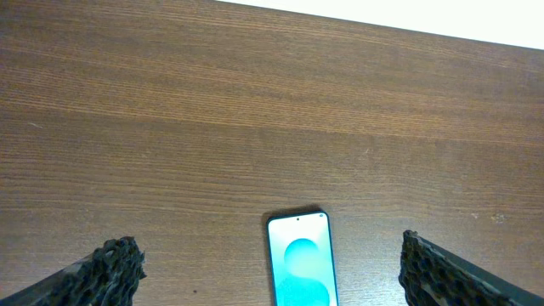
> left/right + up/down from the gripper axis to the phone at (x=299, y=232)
Move the gripper 3.2 cm to the right and 15.6 cm down.
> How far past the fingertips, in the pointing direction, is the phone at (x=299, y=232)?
Still 18.2 cm.
